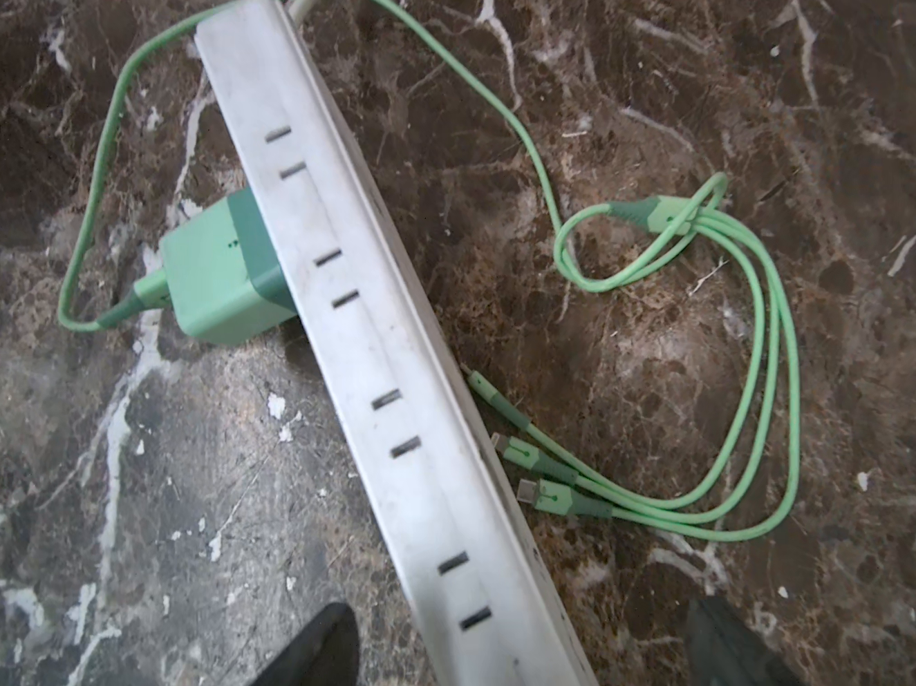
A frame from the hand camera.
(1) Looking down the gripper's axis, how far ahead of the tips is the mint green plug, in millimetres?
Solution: 92 mm more.
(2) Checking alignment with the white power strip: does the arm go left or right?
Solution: Left, no doubt.
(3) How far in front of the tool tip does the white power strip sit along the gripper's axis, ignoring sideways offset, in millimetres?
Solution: 48 mm forward.
